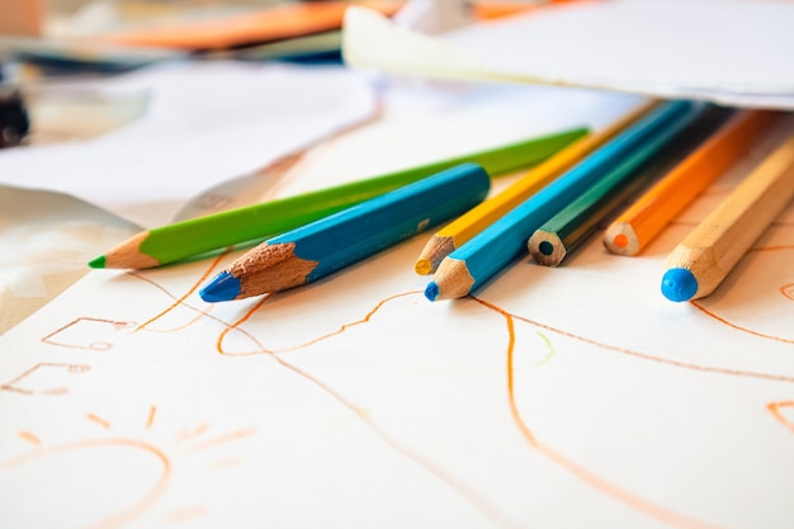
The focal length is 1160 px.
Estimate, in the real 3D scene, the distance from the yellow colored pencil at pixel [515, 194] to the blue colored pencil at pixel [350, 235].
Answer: I get 5.2 centimeters.
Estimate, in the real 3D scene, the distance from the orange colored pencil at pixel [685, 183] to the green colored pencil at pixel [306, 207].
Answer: I get 10.7 centimeters.
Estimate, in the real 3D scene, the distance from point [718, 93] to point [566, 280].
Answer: I get 11.1 centimeters.
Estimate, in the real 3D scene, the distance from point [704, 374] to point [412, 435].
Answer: I get 6.6 centimeters.
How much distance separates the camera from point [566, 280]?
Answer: 28.8 centimeters.
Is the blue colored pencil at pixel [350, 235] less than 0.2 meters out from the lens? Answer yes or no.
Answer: no
